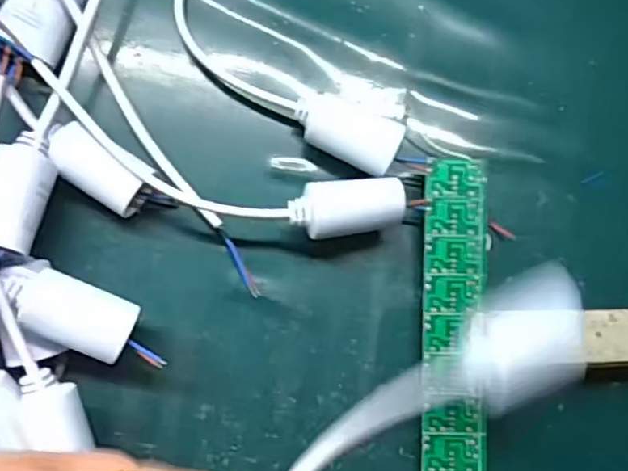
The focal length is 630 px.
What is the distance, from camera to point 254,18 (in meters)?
0.325

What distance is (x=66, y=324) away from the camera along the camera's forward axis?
0.866 feet

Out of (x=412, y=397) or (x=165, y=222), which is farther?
(x=165, y=222)

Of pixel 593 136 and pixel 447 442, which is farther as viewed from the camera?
pixel 593 136

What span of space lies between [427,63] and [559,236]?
114mm

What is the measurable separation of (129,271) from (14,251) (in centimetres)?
5.4

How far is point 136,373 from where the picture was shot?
0.992 feet

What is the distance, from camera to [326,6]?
0.330 meters

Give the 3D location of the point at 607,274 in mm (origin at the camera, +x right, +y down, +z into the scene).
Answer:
(154, 20, 328)

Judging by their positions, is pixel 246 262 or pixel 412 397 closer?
pixel 412 397

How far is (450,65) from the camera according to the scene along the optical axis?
1.093 feet

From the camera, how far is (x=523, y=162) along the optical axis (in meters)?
0.334

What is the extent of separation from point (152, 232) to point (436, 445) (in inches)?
6.71

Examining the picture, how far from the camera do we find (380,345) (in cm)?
31.4

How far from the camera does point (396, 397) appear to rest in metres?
0.213

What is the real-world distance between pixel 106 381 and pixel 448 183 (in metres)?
0.189

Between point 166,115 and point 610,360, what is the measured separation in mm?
244

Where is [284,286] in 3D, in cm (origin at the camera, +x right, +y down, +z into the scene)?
(-1.4, 2.5, 31.2)

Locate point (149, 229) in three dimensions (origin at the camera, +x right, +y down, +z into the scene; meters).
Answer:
(-0.079, -0.003, 0.307)

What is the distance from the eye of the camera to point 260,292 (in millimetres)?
310

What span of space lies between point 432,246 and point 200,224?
0.113 metres

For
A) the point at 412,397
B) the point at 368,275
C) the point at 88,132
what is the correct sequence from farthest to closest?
the point at 368,275
the point at 88,132
the point at 412,397

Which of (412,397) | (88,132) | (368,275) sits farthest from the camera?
(368,275)
